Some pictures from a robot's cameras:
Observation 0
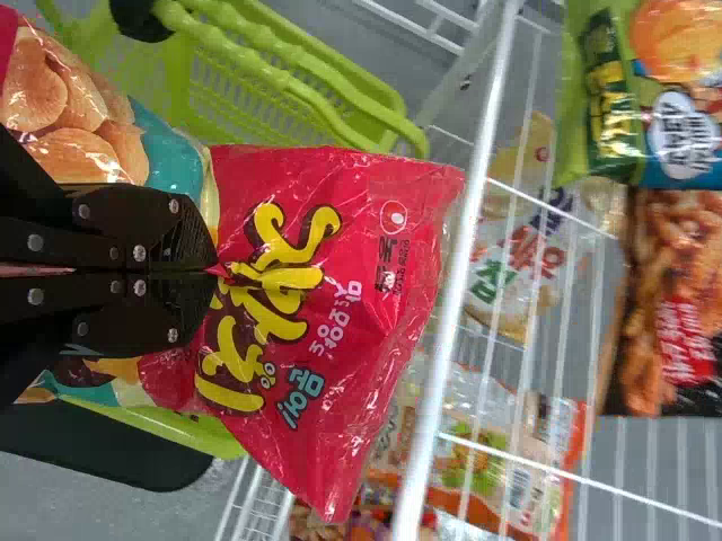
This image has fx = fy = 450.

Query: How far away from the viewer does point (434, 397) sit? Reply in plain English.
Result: 8.9 inches.
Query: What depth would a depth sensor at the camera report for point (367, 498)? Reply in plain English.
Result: Maybe 16.3 inches.
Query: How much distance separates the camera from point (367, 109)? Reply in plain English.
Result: About 8.9 inches.
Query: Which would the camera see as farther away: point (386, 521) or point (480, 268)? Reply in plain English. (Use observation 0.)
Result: Point (480, 268) is the farther one.
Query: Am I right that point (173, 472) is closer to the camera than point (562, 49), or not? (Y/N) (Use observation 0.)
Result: N
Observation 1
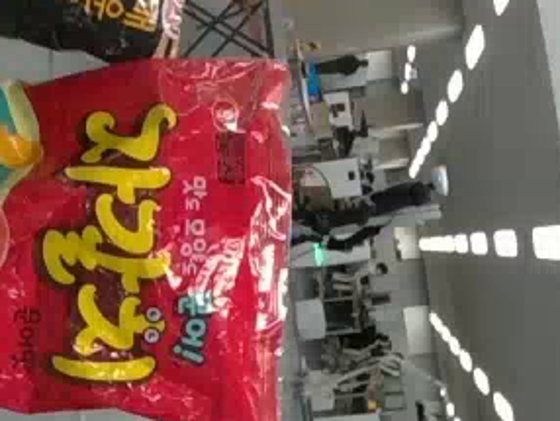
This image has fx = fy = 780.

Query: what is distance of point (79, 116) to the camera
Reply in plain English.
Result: Roughly 13.6 inches from the viewpoint.
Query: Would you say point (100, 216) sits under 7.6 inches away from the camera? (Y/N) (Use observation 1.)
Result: N
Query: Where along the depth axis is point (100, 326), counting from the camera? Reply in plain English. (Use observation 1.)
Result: Somewhere near 12.8 inches.
